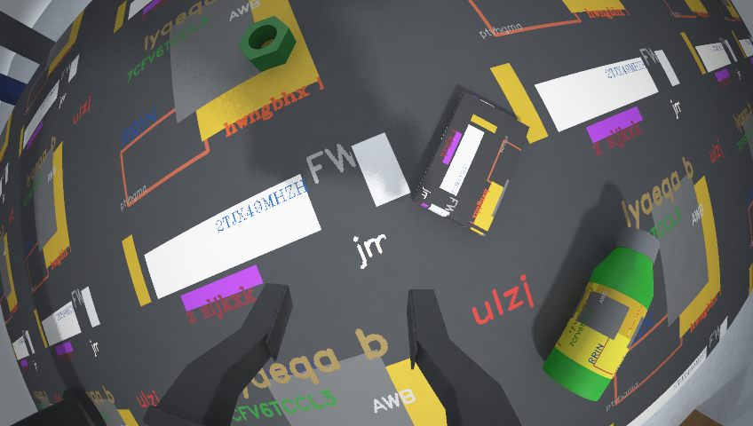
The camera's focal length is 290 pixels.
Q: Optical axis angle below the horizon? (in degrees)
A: approx. 86 degrees
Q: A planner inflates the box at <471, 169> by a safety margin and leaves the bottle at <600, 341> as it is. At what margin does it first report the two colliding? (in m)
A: approx. 0.075 m
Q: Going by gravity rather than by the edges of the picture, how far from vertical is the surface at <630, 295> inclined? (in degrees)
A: approx. 61 degrees
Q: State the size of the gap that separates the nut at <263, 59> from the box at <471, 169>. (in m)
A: approx. 0.112 m
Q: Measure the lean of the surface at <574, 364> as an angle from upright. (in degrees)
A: approx. 33 degrees
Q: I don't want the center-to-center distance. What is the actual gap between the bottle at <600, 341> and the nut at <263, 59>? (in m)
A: approx. 0.233 m
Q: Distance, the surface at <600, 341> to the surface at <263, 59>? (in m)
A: approx. 0.256 m
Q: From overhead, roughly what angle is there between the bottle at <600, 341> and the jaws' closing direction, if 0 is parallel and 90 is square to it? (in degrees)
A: approx. 62 degrees
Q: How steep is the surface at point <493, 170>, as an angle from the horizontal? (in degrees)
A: approx. 0 degrees
